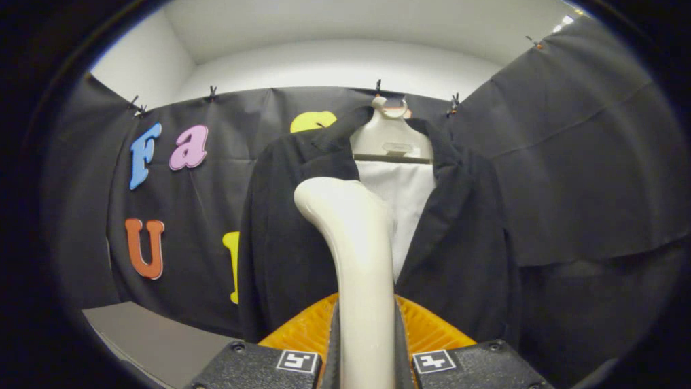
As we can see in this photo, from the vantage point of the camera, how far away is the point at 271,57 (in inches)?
42.23

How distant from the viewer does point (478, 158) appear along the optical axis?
0.340m

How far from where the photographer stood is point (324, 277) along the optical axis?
0.796 ft

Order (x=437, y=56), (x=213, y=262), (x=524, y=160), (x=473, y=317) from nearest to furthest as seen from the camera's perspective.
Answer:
(x=473, y=317), (x=524, y=160), (x=213, y=262), (x=437, y=56)

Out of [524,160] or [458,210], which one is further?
[524,160]

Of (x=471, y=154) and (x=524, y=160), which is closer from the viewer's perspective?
(x=471, y=154)

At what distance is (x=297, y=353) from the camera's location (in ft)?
0.196

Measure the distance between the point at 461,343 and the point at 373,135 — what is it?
0.328 metres

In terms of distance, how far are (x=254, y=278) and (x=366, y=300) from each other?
9.15 inches

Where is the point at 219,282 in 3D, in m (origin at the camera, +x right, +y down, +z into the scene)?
(-0.472, 0.349, 0.632)

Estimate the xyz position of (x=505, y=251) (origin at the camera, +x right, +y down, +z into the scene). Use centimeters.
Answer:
(24.8, 9.9, 26.3)

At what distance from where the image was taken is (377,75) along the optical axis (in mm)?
1038

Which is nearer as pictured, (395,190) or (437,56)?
(395,190)

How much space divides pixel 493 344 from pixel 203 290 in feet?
2.930

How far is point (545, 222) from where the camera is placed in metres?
0.389

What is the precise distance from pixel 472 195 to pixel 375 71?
1.114m

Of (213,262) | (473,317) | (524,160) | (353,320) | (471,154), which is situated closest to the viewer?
(353,320)

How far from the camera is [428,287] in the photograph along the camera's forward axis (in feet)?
0.788

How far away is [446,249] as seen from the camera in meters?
0.257

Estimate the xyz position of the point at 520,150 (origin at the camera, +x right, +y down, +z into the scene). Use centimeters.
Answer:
(52.4, -16.7, 49.4)

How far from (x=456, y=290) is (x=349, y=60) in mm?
1376

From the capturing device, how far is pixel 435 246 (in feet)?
0.836

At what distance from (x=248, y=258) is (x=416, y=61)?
4.911 feet
